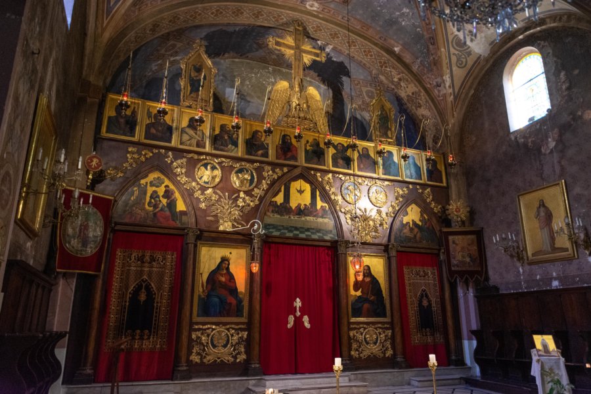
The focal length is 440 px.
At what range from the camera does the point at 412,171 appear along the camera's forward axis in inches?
531

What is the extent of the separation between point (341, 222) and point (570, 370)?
6135 mm

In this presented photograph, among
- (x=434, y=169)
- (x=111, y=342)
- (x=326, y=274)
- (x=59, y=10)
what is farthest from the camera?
(x=434, y=169)

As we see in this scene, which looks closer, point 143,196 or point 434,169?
point 143,196

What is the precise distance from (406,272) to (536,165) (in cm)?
442

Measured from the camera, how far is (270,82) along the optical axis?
1407 cm

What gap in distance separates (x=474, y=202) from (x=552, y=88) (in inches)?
149

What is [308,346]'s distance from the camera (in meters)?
10.9

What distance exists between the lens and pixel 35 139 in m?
5.78

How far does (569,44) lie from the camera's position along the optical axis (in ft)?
34.9

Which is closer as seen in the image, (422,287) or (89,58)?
(89,58)

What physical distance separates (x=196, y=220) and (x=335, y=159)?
14.6 feet

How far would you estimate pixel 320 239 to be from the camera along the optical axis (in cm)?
1180

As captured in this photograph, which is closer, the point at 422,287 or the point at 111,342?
the point at 111,342

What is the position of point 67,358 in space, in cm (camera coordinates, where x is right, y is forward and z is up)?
(-465, 891, -330)

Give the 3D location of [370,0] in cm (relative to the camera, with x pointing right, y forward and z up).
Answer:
(213, 1244, 562)

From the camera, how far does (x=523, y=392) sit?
9539 millimetres

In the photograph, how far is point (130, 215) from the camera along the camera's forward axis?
396 inches

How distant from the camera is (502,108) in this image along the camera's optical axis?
40.8 feet

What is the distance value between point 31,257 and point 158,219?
3422 millimetres

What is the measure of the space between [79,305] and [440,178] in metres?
10.7

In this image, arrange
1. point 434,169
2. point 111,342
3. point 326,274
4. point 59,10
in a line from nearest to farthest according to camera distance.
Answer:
point 59,10, point 111,342, point 326,274, point 434,169

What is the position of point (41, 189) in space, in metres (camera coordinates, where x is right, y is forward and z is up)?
(-3.83, 6.58, 0.11)
